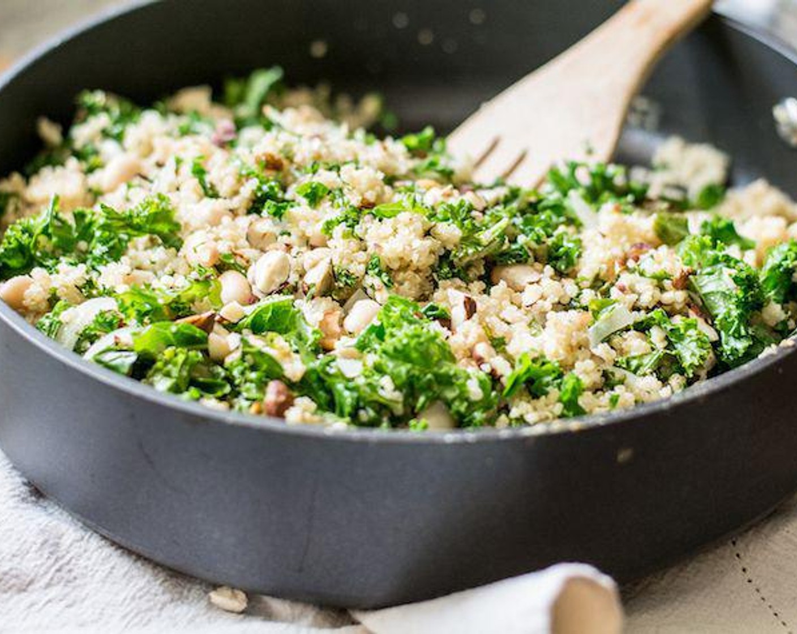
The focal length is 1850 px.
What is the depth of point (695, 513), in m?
0.522
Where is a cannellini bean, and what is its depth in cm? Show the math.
Position in the image: (515, 275)
Opposite edges: (490, 275), (541, 276)
Apparent size = √((541 - 490)² + (276 - 275)²) = 51 px
Physical size ≈ 1.6 cm
Distance = focal length × physical size / apparent size = 1850 × 1.6 / 51 = 58.0 cm
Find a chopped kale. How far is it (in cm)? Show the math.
Position in the image: (252, 95)
Opposite edges: (235, 123), (275, 66)
Apparent size = √((275 - 235)² + (123 - 66)²) = 70 px
Physical size ≈ 2.8 cm
Distance = focal length × physical size / apparent size = 1850 × 2.8 / 70 = 74.0 cm
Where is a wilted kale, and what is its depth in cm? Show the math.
Position in the image: (400, 374)
Opposite edges: (308, 371), (489, 380)
Apparent size = √((489 - 308)² + (380 - 371)²) = 181 px
Physical size ≈ 5.2 cm
Distance = focal length × physical size / apparent size = 1850 × 5.2 / 181 = 53.1 cm
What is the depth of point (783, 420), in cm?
52.5
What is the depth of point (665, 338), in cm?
55.8
